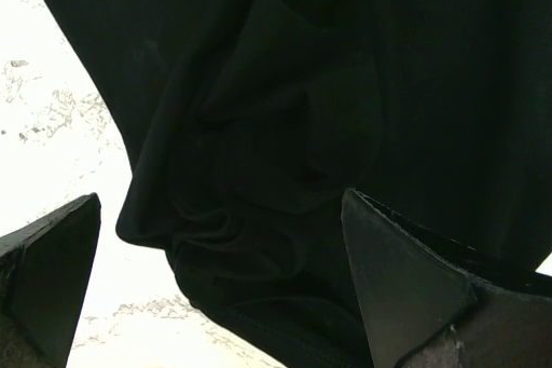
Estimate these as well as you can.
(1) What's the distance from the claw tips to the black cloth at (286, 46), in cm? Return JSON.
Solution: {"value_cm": 6.3}
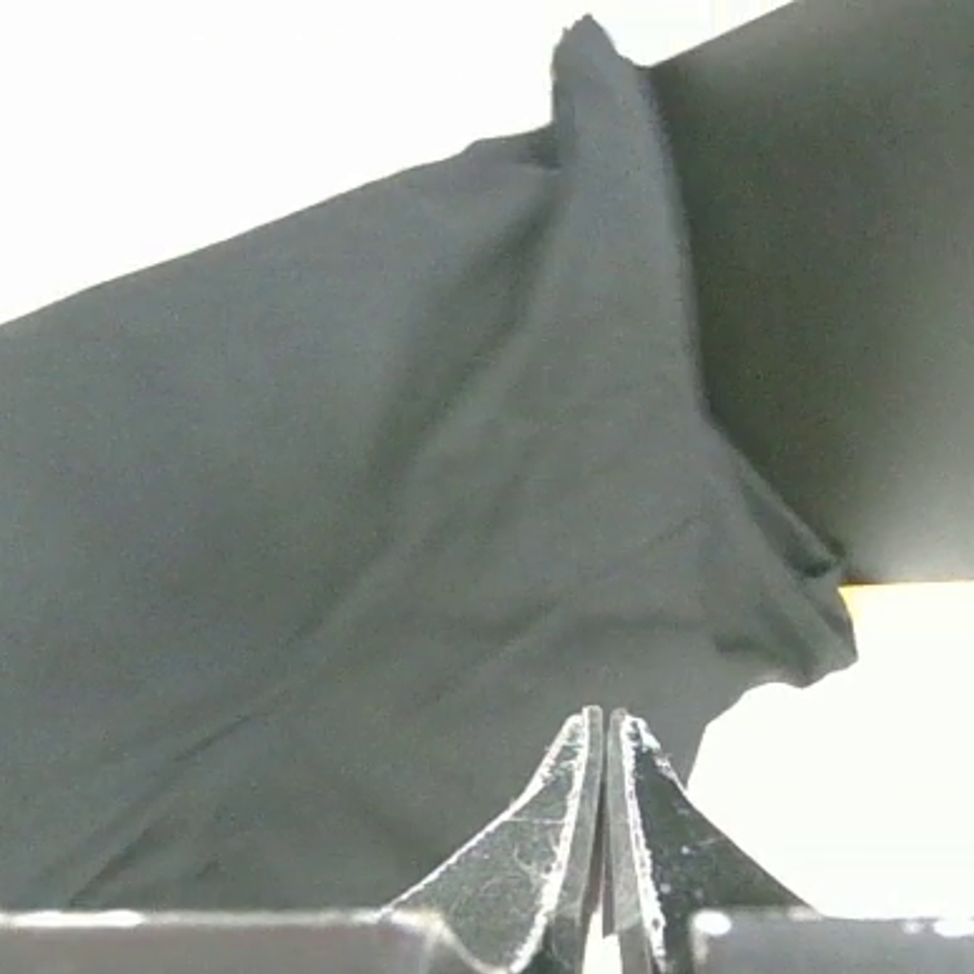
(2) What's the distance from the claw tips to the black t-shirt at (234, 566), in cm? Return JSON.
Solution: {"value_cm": 14.7}
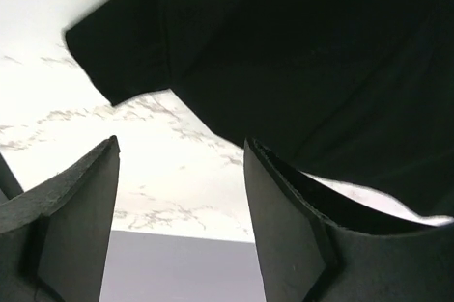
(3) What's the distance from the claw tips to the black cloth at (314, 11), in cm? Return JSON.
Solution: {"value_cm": 8.2}
